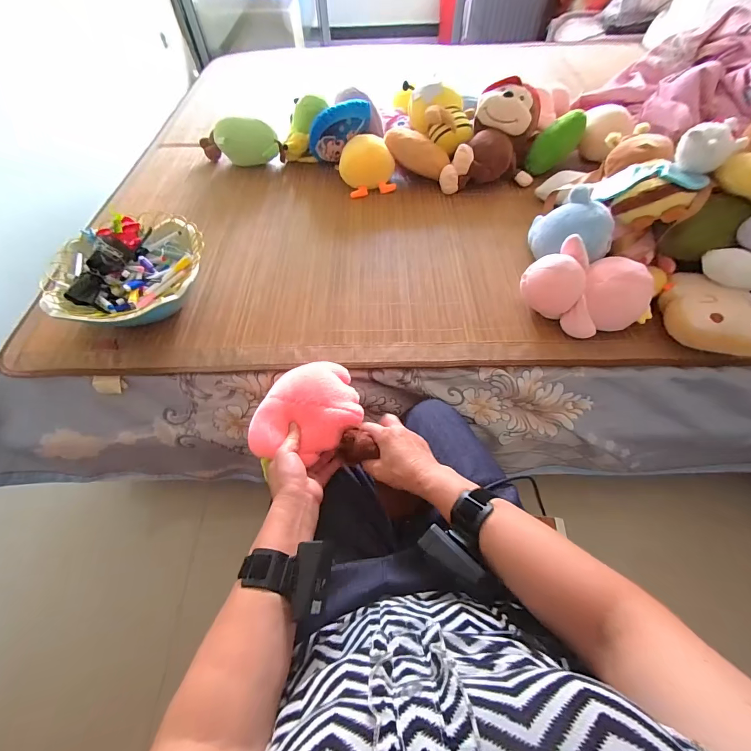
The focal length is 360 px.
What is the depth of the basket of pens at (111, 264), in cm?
71.0
